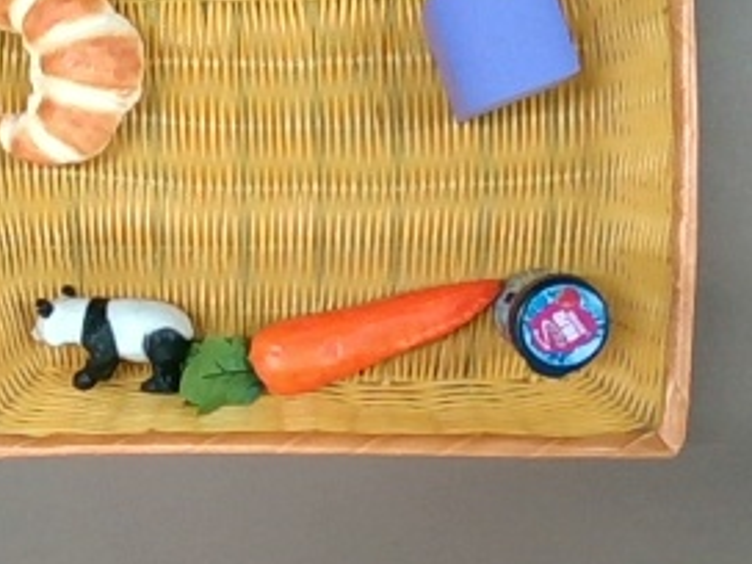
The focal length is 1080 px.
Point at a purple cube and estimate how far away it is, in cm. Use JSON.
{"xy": [499, 29], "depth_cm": 52.2}
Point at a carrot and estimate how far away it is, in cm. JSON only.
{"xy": [313, 352], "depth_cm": 59.3}
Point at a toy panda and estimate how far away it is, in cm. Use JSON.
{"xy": [117, 327], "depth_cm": 59.7}
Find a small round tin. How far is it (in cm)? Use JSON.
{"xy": [554, 313], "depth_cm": 52.6}
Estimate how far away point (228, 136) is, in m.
0.605
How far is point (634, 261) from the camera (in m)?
0.576
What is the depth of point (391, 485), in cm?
64.0
